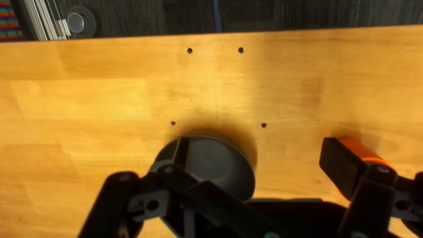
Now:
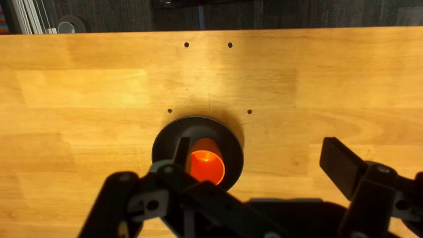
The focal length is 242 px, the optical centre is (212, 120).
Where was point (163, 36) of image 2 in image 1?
[162, 41]
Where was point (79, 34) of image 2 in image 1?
[71, 41]
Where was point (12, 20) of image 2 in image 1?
[21, 10]
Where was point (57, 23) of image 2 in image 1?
[66, 14]
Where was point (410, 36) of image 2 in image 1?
out of view
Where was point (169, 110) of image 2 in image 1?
[172, 123]
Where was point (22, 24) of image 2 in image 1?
[32, 14]
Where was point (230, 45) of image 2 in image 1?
[240, 51]
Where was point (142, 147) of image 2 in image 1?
[145, 160]
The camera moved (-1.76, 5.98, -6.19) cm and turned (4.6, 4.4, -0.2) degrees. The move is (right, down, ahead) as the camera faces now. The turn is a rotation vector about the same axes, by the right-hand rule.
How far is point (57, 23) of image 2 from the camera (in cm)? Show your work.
Same point in image 1: (66, 14)
Lens distortion: small
With the camera's turn undone = (66, 14) rotated by (-4.6, -4.4, 0.2) degrees = (45, 31)
Parallax in x = 45 - 57 = -12 px
Pixels from centre = 45 - 212 = -167 px
Depth = (focal length * move right - pixels from centre * move ahead) / parallax = (242 * (-1.76) - (-167) * (-6.19)) / (-12) = (-425.92 - 1033.73) / (-12) = -1459.65 / (-12) = 121.6 cm
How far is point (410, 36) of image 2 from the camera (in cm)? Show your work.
Same point in image 1: out of view, so can't triangulate
Depth by eye ≈ 41.7 cm
